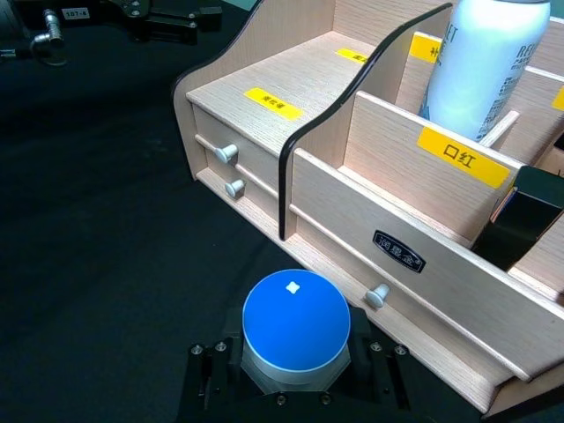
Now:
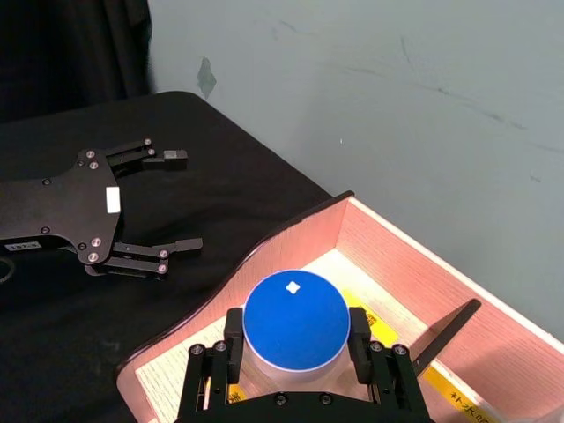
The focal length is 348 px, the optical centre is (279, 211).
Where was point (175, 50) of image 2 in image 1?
out of view
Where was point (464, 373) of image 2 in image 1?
hidden
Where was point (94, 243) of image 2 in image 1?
[134, 4]
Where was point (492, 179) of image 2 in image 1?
out of view
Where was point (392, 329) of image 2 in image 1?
hidden
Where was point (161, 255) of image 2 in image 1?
[190, 16]
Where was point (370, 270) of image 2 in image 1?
[363, 34]
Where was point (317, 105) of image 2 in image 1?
out of view
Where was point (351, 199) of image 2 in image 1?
out of view
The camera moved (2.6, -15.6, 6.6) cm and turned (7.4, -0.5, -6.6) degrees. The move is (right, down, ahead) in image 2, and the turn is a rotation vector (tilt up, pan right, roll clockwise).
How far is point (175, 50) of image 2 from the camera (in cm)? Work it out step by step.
In image 1: out of view, so can't triangulate
Estimated depth ≈ 70.7 cm
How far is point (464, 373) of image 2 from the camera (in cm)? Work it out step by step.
In image 1: hidden, so can't triangulate
Estimated depth ≈ 23.1 cm
